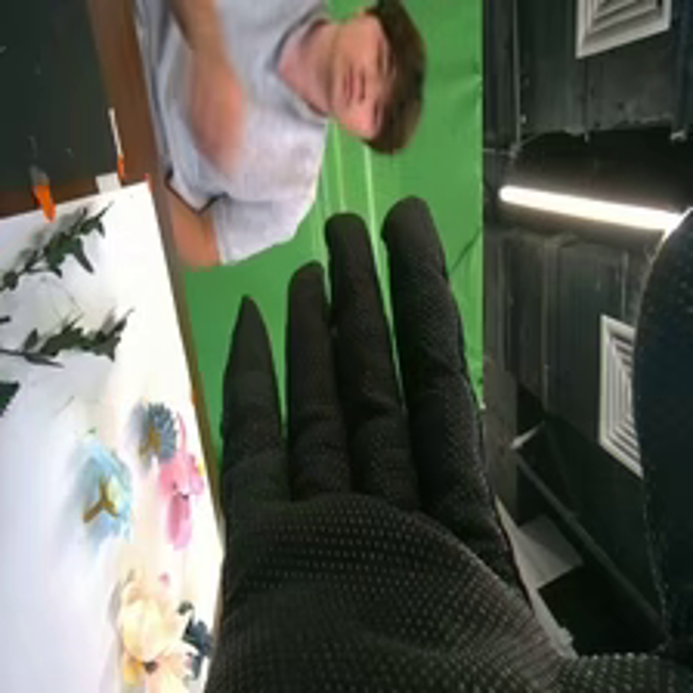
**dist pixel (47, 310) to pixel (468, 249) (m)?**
1.418

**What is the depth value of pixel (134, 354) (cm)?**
28.5

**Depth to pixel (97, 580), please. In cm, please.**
20.8

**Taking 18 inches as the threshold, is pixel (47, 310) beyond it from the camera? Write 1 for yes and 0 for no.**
0

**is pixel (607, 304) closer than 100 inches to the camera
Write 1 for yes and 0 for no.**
1

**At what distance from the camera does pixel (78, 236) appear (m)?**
0.228

